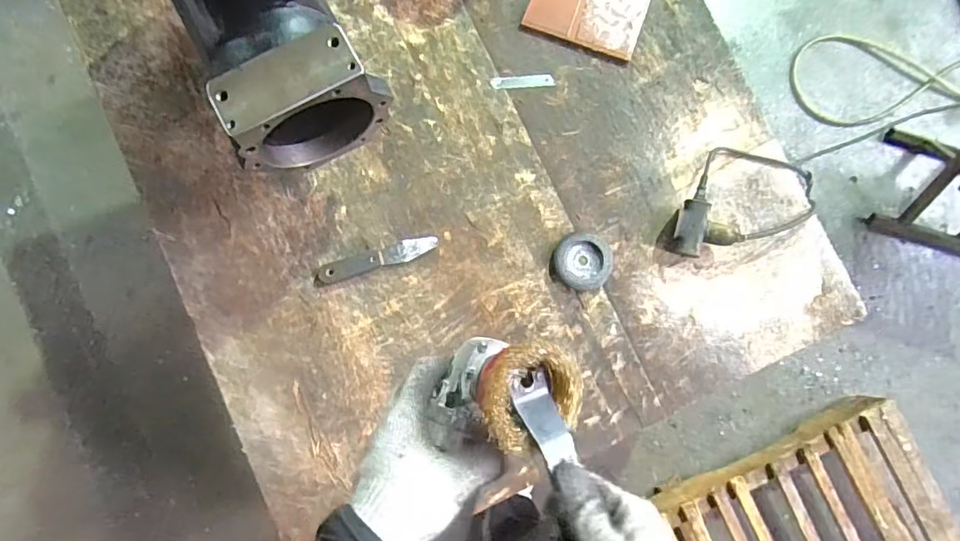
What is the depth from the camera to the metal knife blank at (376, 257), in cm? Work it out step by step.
Edges: (314, 280), (439, 240)
True span parallel to the image plane: about 19.8 cm
Span in the image = sqrt((439 - 314)^2 + (280 - 240)^2) = 131 px
Focal length: about 530 px
Depth = focal length * true span / span in the image = 530 * 19.8 / 131 = 80.1 cm
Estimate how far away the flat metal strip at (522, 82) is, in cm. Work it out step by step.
Edges: (490, 84), (554, 80)
True span parallel to the image plane: about 10.1 cm
Span in the image = sqrt((554 - 490)^2 + (84 - 80)^2) = 64 px
Depth = focal length * true span / span in the image = 530 * 10.1 / 64 = 83.6 cm
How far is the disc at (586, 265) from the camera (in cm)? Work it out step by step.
Edges: (551, 262), (613, 262)
True span parallel to the image plane: about 9.5 cm
Span in the image = 613 - 551 = 62 px
Depth = focal length * true span / span in the image = 530 * 9.5 / 62 = 81.2 cm
